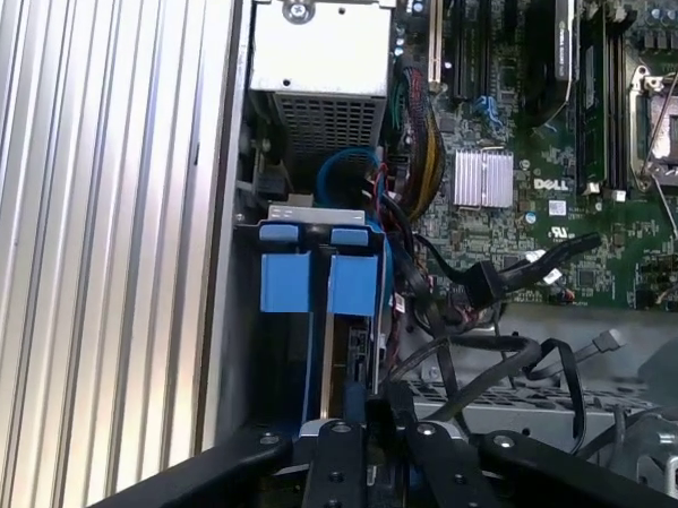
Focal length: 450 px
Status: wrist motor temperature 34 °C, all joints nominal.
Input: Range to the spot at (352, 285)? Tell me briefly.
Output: Close to 200mm.
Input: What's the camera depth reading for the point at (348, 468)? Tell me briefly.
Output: It's 95mm away.
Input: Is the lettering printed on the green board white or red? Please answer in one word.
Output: White
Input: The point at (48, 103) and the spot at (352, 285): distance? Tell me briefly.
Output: 337mm or so.
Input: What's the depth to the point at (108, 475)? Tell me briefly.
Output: It's roughly 339mm from the lens.
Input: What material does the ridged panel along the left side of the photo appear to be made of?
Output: Metal
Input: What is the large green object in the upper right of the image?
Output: A circuit board
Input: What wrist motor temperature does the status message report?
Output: The reported wrist motor temperature is 34 °C.
